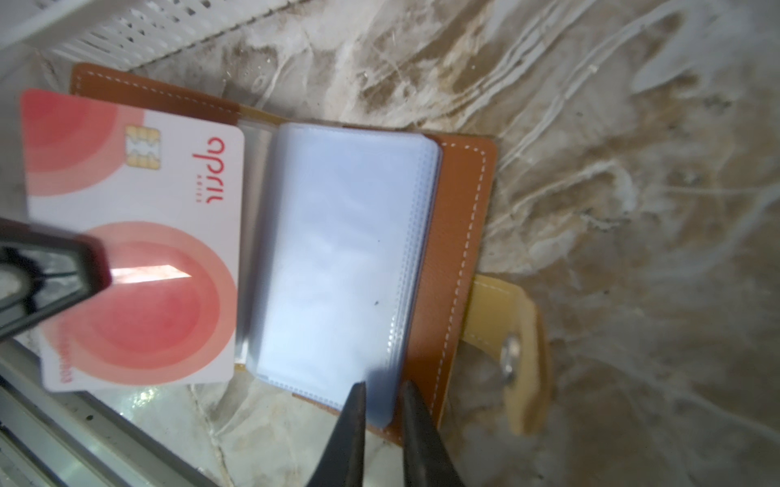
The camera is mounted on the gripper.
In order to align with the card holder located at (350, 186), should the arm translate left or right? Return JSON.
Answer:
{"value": "left"}
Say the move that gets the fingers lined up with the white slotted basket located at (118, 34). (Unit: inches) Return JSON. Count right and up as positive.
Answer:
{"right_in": -4.5, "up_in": 4.3}
